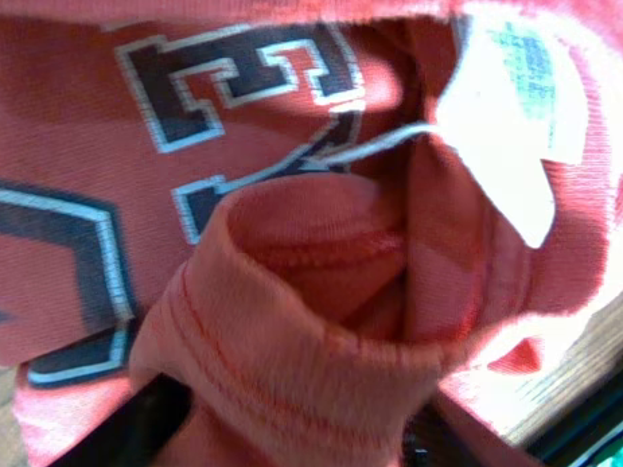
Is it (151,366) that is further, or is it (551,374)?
(551,374)

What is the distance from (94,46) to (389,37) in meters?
0.06

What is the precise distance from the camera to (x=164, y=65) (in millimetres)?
78

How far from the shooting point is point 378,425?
0.07m

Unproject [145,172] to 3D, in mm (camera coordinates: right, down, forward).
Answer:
(-30, -11, 79)

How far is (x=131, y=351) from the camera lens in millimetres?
88

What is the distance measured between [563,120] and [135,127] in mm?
77

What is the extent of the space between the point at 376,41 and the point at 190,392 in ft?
0.25

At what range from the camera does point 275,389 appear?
0.233ft

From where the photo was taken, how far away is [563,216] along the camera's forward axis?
8.3 centimetres

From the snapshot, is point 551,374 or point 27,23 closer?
point 27,23

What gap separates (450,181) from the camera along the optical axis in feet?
0.29

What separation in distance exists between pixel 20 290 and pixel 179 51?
0.06 m

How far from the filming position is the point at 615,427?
0.800 feet

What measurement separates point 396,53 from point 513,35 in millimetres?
21

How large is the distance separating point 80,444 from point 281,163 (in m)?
0.06

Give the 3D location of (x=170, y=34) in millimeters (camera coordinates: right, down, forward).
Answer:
(-26, -36, 78)

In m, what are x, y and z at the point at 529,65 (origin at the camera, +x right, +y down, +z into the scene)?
(0.038, -0.029, 0.078)

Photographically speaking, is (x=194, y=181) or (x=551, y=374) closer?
(x=194, y=181)

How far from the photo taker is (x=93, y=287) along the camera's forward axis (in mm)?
83

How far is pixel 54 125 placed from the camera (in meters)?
0.08
